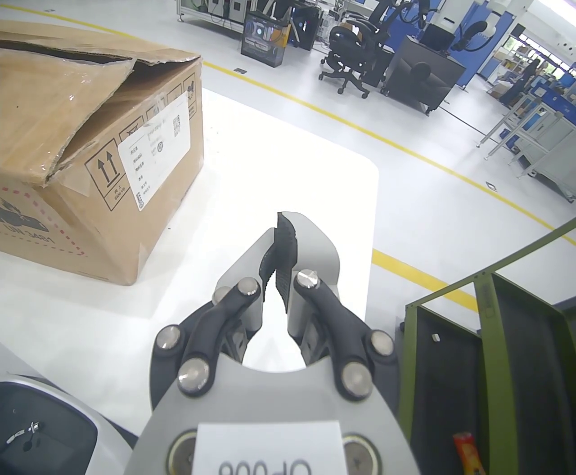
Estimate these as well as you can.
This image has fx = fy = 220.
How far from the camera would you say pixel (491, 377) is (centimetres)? 47.6 cm
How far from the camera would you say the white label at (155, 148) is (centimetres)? 21.6 cm
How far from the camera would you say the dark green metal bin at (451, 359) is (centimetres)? 81.3 cm
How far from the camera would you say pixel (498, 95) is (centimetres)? 512.4 cm
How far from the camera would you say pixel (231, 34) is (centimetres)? 288.0 cm
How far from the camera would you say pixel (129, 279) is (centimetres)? 24.0 cm
